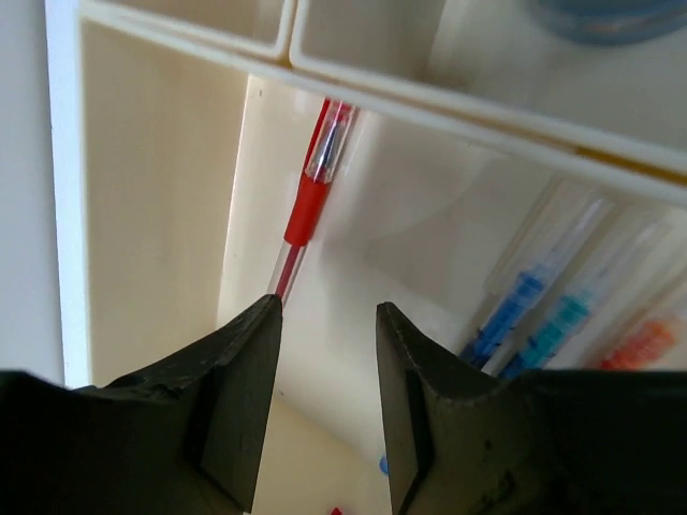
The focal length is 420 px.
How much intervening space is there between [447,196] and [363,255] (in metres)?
0.04

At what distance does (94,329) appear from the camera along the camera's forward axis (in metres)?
0.16

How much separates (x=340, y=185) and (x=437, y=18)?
6.6cm

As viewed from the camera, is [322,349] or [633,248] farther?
[322,349]

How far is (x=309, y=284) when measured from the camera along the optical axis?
0.616 feet

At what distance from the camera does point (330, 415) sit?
20.2cm

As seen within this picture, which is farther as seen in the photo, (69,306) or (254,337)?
(69,306)

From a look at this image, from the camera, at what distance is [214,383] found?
75 mm

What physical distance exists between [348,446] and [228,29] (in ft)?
0.61

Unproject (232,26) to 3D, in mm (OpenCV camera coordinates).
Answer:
(-41, -88, 156)

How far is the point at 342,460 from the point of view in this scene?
0.20 meters

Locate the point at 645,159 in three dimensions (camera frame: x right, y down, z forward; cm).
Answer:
(4.6, -1.6, 6.3)

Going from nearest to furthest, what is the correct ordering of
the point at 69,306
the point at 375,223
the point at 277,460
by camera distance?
1. the point at 375,223
2. the point at 277,460
3. the point at 69,306

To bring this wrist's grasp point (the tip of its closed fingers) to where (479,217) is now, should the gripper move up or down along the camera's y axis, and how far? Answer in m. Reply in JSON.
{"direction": "up", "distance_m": 0.032}

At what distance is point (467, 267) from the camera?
14.9 centimetres

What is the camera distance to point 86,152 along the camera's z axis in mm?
131

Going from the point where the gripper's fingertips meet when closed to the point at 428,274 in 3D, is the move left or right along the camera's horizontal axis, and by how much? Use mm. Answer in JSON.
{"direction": "right", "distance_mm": 38}

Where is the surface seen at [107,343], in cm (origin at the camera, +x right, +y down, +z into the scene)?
(-9.5, 3.3, 16.9)

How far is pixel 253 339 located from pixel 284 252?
0.09 m

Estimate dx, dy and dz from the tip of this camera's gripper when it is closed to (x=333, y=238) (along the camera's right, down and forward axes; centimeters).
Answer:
(0.2, -2.6, 2.6)

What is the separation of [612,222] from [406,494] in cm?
9.7

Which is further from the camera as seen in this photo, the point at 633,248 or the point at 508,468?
the point at 633,248

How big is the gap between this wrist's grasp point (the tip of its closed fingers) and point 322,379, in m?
0.06

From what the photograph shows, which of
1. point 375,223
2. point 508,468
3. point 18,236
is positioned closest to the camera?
point 508,468

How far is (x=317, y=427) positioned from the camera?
208mm

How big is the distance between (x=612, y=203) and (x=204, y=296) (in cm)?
17.5

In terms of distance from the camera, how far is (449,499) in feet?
0.20
